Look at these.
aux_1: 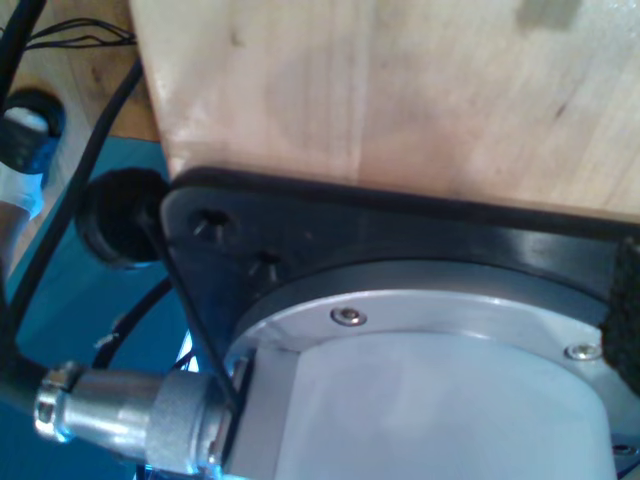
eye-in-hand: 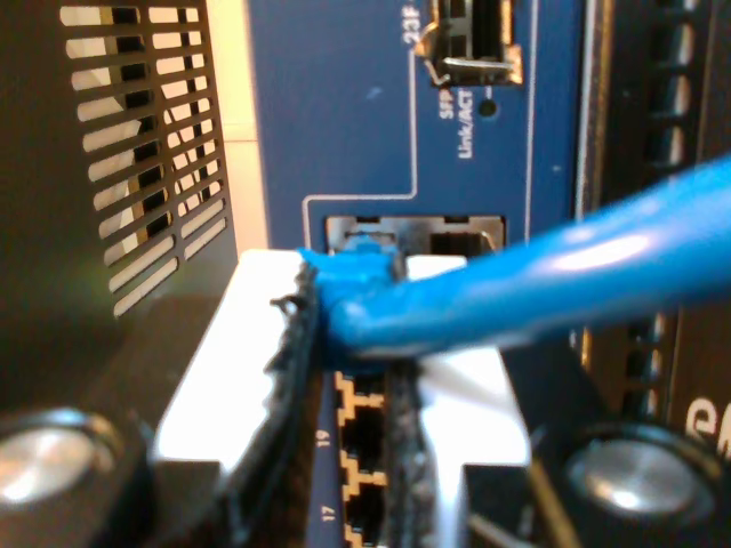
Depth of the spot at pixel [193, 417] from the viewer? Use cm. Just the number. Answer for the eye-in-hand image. 7.0
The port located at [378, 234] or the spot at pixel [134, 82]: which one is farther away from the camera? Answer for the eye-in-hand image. spot at pixel [134, 82]
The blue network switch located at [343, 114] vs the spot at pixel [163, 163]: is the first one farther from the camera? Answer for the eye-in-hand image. No
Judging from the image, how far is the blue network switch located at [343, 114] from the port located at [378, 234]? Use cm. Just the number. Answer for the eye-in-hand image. 1.9
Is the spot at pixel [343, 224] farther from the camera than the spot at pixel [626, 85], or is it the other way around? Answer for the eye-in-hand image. spot at pixel [343, 224]
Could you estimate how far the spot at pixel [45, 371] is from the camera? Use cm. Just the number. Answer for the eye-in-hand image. 30.9
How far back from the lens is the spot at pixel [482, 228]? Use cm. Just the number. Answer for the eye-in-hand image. 10.2
